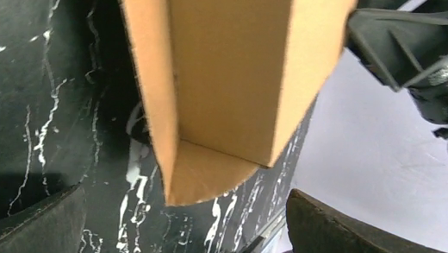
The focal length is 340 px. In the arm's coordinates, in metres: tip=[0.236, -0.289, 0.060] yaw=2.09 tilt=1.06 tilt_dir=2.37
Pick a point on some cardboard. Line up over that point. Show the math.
Cardboard: pixel (234, 22)
Going straight down, the gripper lands at: (108, 162)
Gap right in the picture ~ 0.049 m
Gap up in the picture ~ 0.061 m
Picture right, in the arm's axes = (cos(yaw), sin(yaw)) = (cos(2.09), sin(2.09)) = (-0.496, 0.868)
Picture up, in the arm's axes = (-sin(yaw), cos(yaw)) = (-0.868, -0.496)
Move = gap right * picture right + gap up * picture up = 0.049 * (-0.496, 0.868) + 0.061 * (-0.868, -0.496) = (-0.077, 0.012) m
Target = tip + move = (0.236, -0.289) + (-0.077, 0.012) = (0.159, -0.277) m
Distance to move = sqrt((-0.077)**2 + 0.012**2) = 0.078 m
Lined up already (within 0.02 m)? 0.078 >= 0.02, so no
